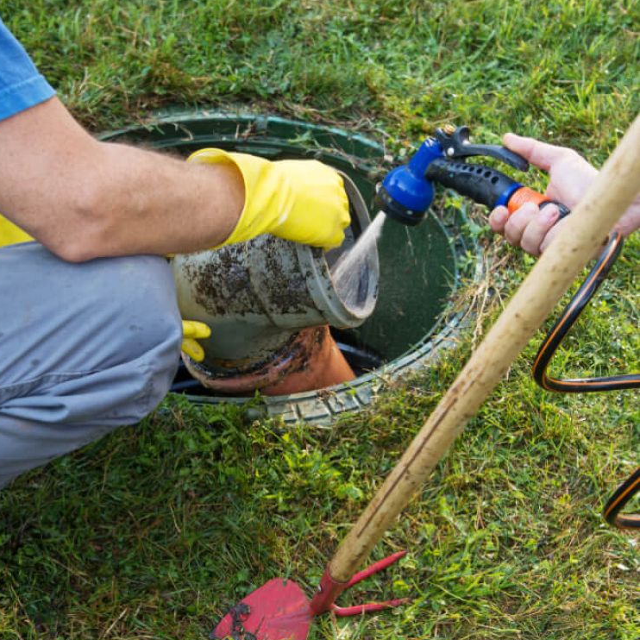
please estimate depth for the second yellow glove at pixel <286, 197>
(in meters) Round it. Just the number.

1.6

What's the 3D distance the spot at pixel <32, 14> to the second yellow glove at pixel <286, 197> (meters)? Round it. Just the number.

1.0

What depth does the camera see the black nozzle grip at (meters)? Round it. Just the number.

1.7

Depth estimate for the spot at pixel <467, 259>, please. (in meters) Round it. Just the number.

2.1

